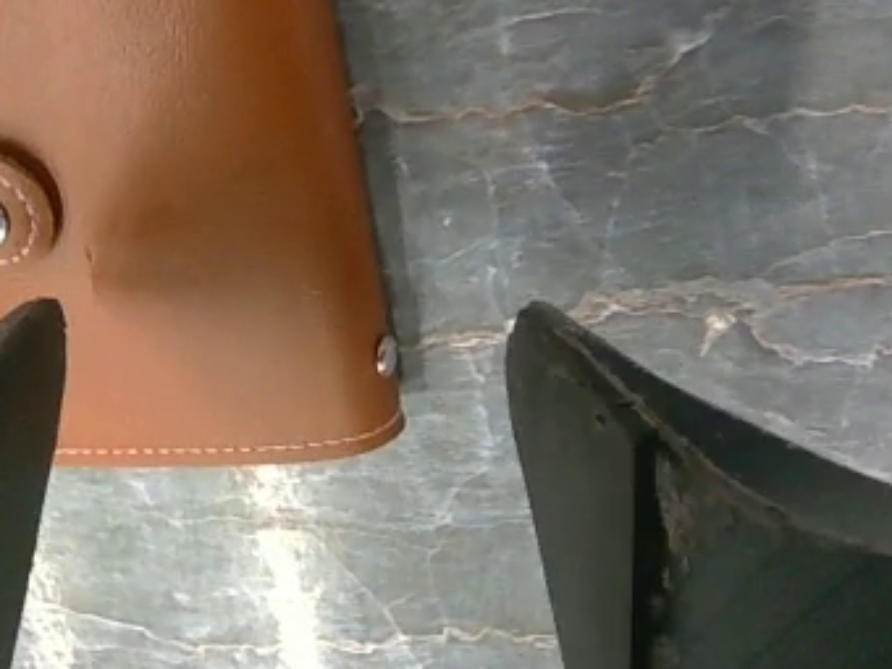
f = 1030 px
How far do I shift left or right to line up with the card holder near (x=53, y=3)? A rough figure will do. Left 31 mm
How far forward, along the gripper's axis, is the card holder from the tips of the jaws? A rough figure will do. 29 mm
